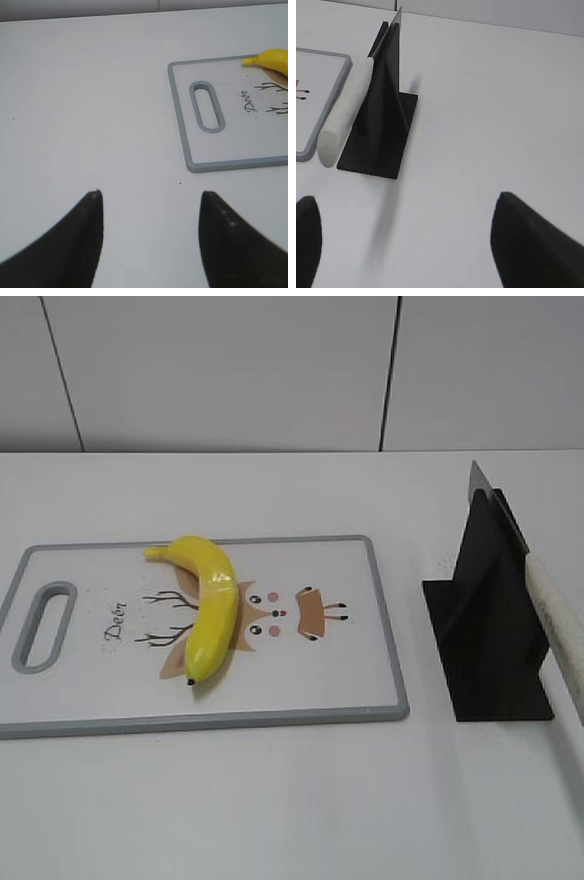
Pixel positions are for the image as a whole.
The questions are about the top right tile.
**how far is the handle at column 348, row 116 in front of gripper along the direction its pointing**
174mm

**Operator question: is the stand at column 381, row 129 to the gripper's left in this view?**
yes

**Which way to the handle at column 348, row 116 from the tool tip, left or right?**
left

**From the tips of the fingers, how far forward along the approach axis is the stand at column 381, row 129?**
298mm

